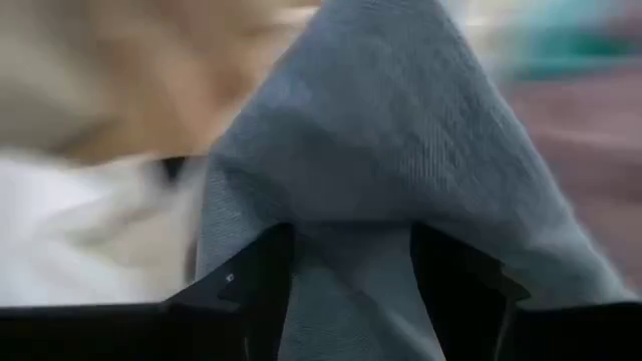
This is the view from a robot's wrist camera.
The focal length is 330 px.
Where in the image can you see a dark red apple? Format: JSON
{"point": null}
Checking: how far is the grey-blue garment located at (371, 150) from my camera right now? Answer in millimetres. Format: JSON
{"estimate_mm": 92}
